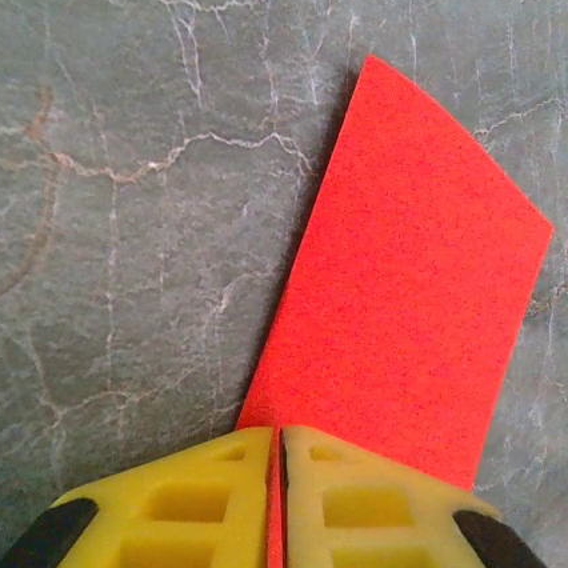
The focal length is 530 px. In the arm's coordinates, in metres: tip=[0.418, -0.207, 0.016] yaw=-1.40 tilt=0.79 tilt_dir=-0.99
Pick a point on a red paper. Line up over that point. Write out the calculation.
Red paper: at (386, 356)
Going straight down, the gripper lands at: (256, 448)
Offset right in the image ≈ 0.032 m
Offset up in the image ≈ 0.011 m
Image right, in the arm's axes = (cos(yaw), sin(yaw)) = (cos(-1.40), sin(-1.40)) = (0.170, -0.985)
Image up, in the arm's axes = (-sin(yaw), cos(yaw)) = (0.985, 0.170)
Move = offset right · image right + offset up · image up = 0.032 · (0.170, -0.985) + 0.011 · (0.985, 0.170) = (0.016, -0.030) m
New position = tip + move = (0.418, -0.207) + (0.016, -0.030) = (0.434, -0.237) m
Distance to move = √(0.016² + (-0.030)²) = 0.034 m
Lined up to begin with (within 0.02 m)? 0.034 ≥ 0.02, so no
